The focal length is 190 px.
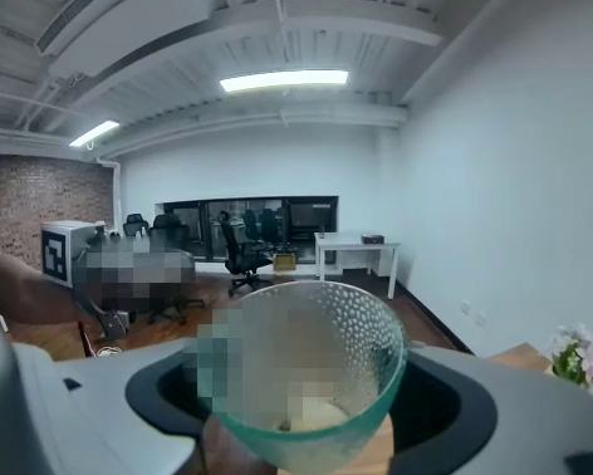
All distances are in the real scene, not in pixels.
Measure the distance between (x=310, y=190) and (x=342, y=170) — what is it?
59.0 centimetres

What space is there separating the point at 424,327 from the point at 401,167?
77.54 inches

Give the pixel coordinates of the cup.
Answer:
[338, 353]

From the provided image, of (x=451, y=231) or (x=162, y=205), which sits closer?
(x=451, y=231)

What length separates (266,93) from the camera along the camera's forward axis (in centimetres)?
241.2

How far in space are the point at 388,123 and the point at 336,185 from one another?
1.180 m

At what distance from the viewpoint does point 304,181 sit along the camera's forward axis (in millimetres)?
2949

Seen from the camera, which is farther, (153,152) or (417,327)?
(153,152)

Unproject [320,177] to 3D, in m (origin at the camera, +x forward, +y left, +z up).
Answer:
(2.913, -0.383, 0.947)

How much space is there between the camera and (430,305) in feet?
5.509

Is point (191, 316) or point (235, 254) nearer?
point (191, 316)

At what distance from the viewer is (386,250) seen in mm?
2592

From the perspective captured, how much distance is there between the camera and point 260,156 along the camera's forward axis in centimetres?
293.0

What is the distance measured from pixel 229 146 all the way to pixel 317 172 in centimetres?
153.3

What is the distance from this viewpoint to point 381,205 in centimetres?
276.3

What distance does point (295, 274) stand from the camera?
308.5cm

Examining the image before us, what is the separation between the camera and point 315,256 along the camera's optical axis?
329.1cm

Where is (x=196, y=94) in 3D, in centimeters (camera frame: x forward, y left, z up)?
(222.9, 145.8, 208.1)
